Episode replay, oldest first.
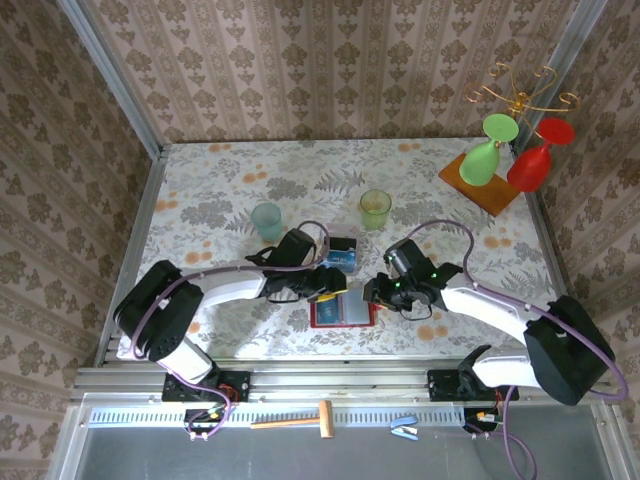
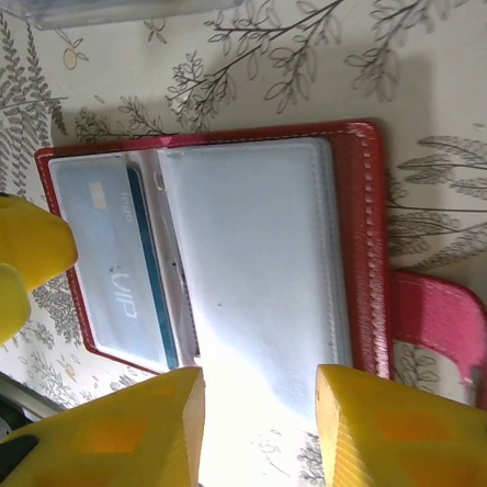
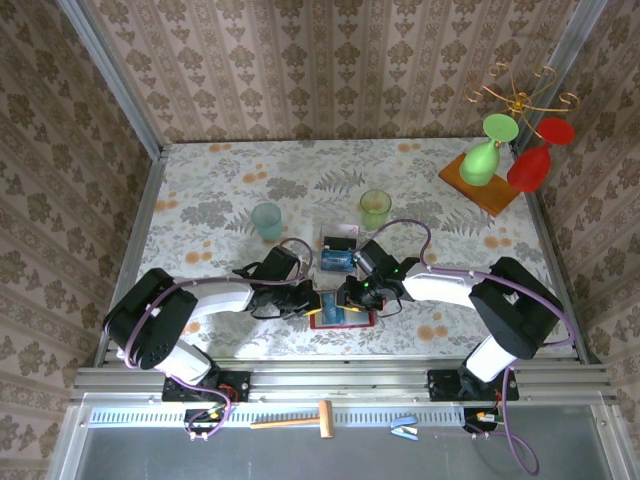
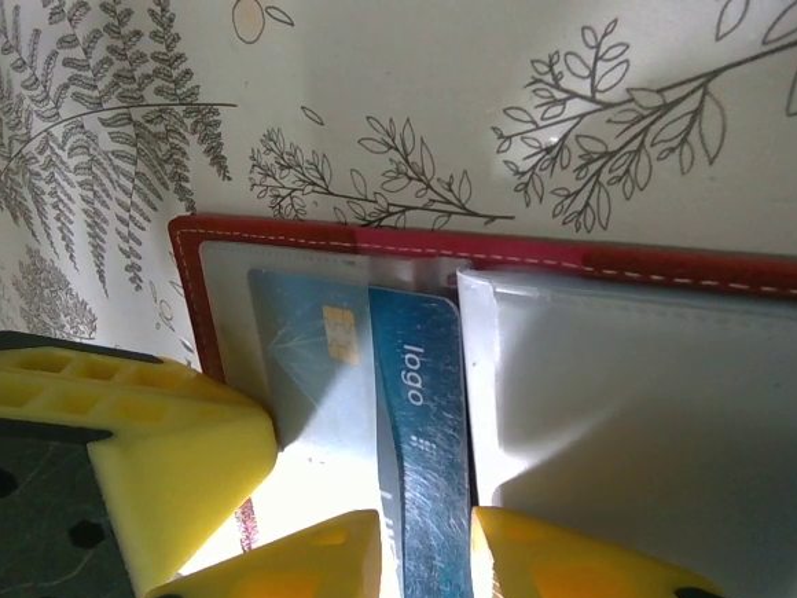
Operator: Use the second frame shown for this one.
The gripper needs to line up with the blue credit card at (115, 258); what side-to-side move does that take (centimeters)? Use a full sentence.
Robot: The lateral offset of the blue credit card at (115, 258) from the gripper fingertips is 5.8 centimeters left.
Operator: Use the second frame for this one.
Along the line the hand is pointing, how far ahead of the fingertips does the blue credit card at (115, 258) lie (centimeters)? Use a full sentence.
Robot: Measured along the approach axis, the fingertips are short of the blue credit card at (115, 258) by 8.6 centimeters.
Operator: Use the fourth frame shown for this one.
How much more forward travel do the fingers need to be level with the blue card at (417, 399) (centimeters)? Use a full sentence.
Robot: Looking down the gripper's axis, the fingertips are behind the blue card at (417, 399) by 1.5 centimeters.
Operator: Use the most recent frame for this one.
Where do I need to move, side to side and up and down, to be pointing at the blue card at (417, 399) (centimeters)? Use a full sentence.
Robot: Centering the claw on the blue card at (417, 399) means moving it 0.2 centimeters left and 1.8 centimeters up.
